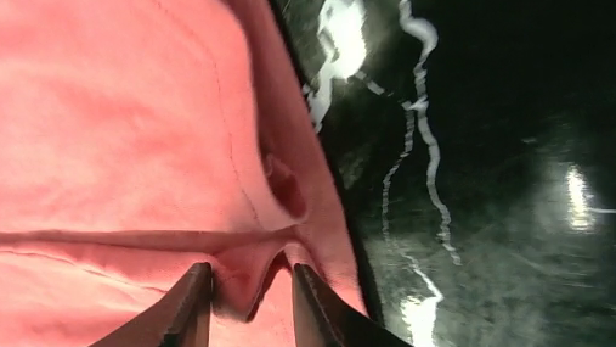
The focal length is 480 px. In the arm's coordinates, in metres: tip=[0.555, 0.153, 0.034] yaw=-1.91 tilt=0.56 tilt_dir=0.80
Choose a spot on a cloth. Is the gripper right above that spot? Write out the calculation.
Cloth: at (88, 126)
Going straight down, the gripper lands at: (260, 259)
Offset right in the picture ≈ -0.071 m
Offset up in the picture ≈ 0.029 m
Picture right, in the arm's axes = (cos(yaw), sin(yaw)) = (cos(-1.91), sin(-1.91)) = (-0.333, -0.943)
Picture up, in the arm's axes = (-sin(yaw), cos(yaw)) = (0.943, -0.333)
Move = offset right × picture right + offset up × picture up = -0.071 × (-0.333, -0.943) + 0.029 × (0.943, -0.333) = (0.051, 0.057) m
Target = tip + move = (0.555, 0.153) + (0.051, 0.057) = (0.606, 0.210) m
Distance to move = √(0.051² + 0.057²) = 0.076 m
Lined up (within 0.02 m)? 0.076 ≥ 0.02, so no
